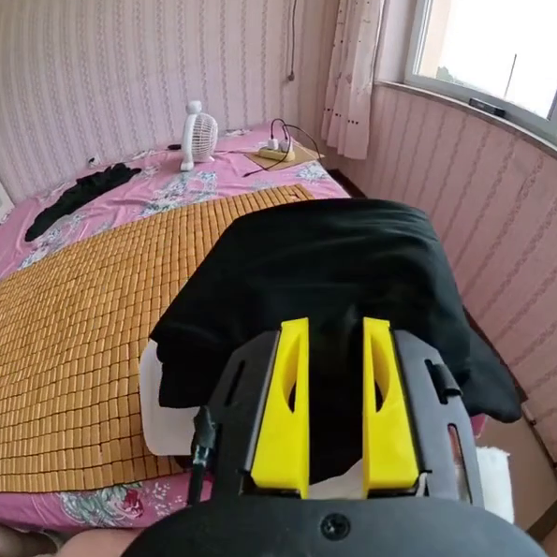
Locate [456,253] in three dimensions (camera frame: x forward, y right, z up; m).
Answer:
(1.167, 0.913, 0.164)

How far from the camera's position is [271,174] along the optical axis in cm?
115.3

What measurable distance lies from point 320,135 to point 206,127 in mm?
1158

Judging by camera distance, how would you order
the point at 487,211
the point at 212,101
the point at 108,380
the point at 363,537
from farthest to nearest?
the point at 212,101
the point at 487,211
the point at 108,380
the point at 363,537

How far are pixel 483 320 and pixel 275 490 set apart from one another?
1.415 metres

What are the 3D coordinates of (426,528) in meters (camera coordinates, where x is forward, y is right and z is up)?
(0.030, 0.026, -0.048)

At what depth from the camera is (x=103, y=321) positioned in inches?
24.09

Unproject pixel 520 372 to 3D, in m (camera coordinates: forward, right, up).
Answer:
(0.806, 1.097, -0.399)

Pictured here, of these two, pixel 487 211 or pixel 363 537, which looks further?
pixel 487 211

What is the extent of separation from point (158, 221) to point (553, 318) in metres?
1.569

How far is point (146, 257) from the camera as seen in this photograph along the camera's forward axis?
78.1cm

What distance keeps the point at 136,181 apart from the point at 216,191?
1.837 ft

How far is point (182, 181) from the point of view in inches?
46.55

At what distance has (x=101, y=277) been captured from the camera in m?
0.741

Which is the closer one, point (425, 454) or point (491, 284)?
point (425, 454)

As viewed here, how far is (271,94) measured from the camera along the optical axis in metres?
1.733

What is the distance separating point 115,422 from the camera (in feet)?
1.388

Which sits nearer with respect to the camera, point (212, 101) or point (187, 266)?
point (187, 266)

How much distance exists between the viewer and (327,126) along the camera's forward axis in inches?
76.54

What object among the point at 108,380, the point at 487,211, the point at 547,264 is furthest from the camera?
the point at 487,211

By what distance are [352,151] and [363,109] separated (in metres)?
0.318

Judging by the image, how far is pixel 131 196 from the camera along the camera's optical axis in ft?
3.739

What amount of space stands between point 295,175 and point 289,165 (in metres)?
0.129
